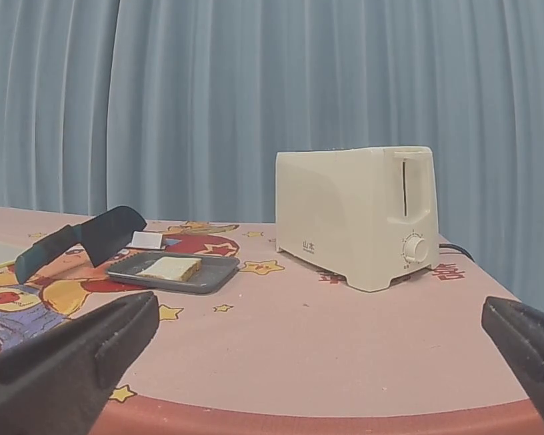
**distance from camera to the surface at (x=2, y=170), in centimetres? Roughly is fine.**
155 centimetres.

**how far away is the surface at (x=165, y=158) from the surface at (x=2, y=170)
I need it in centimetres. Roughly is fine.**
96 centimetres.

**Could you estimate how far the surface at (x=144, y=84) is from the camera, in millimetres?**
1343 millimetres.

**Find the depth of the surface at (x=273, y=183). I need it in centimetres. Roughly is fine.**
128 centimetres.

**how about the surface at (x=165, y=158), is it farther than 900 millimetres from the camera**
Yes.

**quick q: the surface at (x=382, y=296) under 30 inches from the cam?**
Yes.

